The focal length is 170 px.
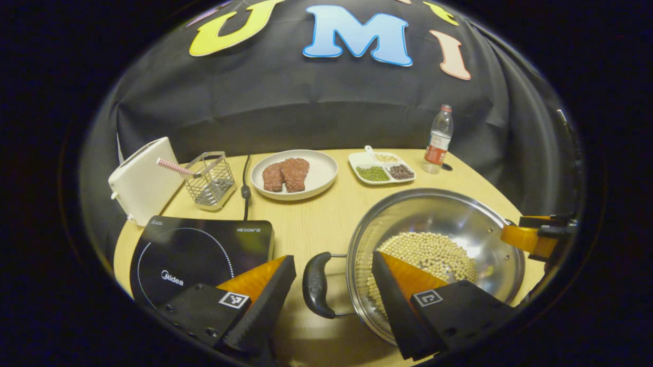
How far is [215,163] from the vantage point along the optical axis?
0.286m

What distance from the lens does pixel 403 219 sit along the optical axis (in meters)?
0.236

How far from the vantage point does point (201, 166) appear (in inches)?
19.81

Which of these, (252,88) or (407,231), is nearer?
(407,231)

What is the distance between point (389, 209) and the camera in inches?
8.51

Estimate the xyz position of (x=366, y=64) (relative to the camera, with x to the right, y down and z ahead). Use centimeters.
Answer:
(12.1, -42.1, 38.4)

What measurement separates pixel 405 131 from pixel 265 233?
583 mm

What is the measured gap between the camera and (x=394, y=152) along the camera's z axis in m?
0.558

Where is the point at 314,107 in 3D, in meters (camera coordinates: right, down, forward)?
(-0.039, -0.268, 0.475)

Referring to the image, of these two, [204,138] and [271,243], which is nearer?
[271,243]

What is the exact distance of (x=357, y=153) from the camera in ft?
1.639

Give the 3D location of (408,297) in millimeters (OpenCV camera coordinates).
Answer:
(48, 76, 67)

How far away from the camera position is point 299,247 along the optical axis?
0.252 m

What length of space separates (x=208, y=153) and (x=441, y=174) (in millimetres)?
658

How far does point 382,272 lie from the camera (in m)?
0.108

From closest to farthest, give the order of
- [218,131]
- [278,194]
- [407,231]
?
1. [407,231]
2. [278,194]
3. [218,131]

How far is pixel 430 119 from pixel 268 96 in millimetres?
587

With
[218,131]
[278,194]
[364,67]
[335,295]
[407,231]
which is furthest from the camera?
[218,131]

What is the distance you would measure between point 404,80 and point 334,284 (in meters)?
0.651

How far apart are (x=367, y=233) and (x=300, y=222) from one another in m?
0.148

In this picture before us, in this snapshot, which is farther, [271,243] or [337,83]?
[337,83]

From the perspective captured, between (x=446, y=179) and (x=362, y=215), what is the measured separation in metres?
0.318

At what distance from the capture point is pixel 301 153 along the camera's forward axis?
1.603 feet
